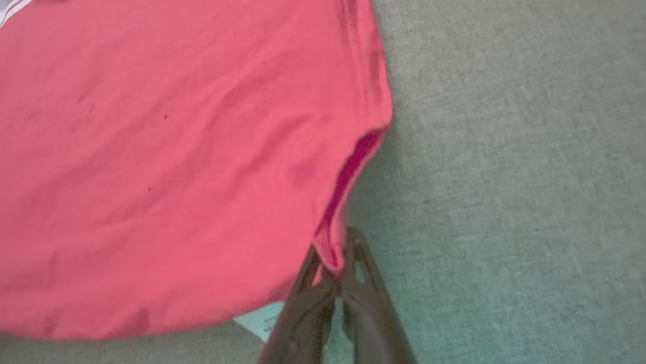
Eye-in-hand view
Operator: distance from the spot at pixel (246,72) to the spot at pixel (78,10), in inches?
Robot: ~7.9 in
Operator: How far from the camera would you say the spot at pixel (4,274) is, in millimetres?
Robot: ~185 mm
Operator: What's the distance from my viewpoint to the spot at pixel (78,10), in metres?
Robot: ~0.297 m
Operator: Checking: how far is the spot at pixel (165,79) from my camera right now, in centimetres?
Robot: ~21.9 cm
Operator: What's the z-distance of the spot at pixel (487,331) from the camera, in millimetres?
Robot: ~129 mm
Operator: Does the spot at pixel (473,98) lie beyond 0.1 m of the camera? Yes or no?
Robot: yes
